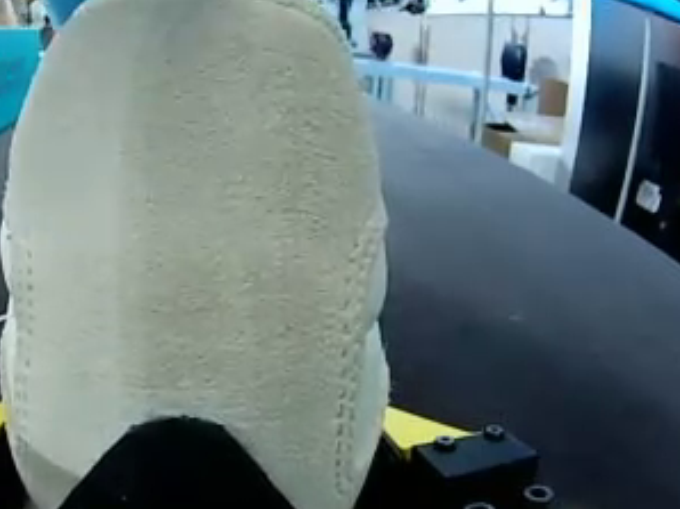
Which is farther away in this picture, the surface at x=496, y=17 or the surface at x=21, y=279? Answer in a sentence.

Depth comparison of the surface at x=496, y=17 and the surface at x=21, y=279: the farther is the surface at x=496, y=17.

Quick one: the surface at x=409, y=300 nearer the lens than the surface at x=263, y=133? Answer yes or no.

No

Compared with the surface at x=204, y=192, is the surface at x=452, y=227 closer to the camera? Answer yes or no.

No

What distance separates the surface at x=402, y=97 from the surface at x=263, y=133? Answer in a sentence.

The direct distance between the surface at x=402, y=97 and the surface at x=263, y=133 works out to 532.4 cm.

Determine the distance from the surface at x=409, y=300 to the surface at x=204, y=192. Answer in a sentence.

The segment joining the surface at x=409, y=300 and the surface at x=204, y=192 has a length of 18.8 cm.

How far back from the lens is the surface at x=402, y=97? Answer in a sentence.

The distance between the lens and the surface at x=402, y=97 is 506.8 cm.

